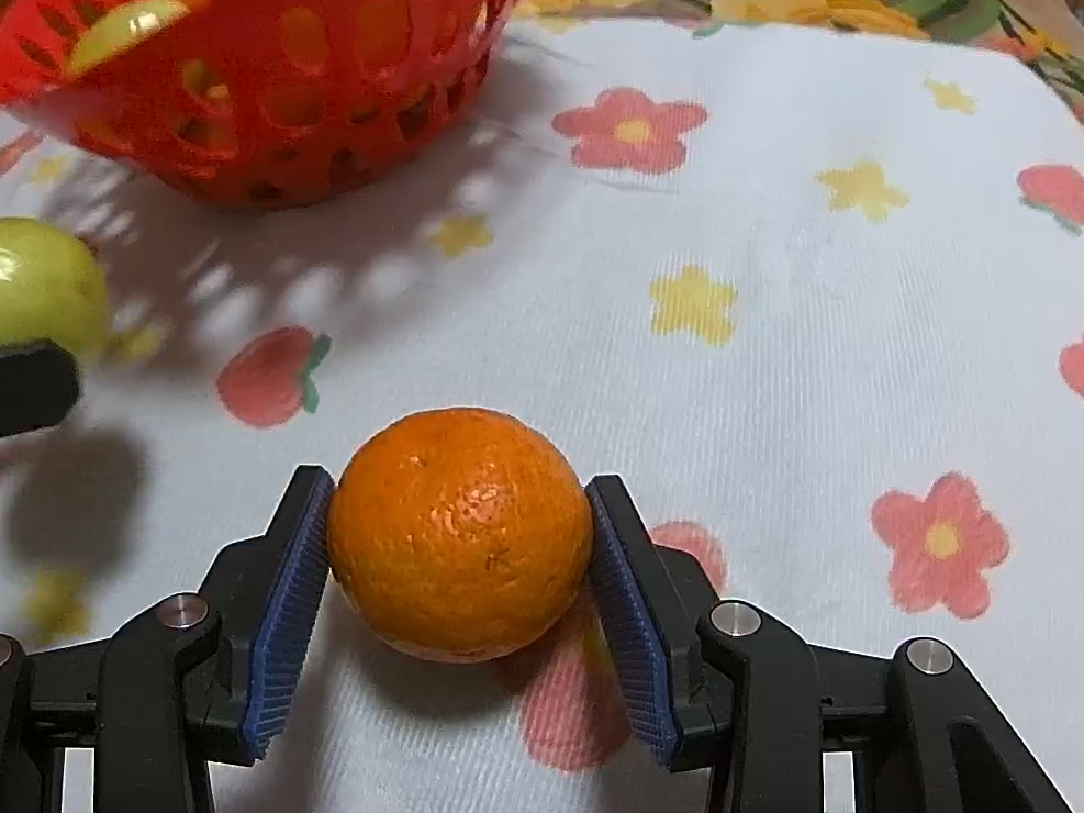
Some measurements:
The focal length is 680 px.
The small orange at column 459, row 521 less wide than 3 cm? Nope
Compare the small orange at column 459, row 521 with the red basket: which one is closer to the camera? The small orange
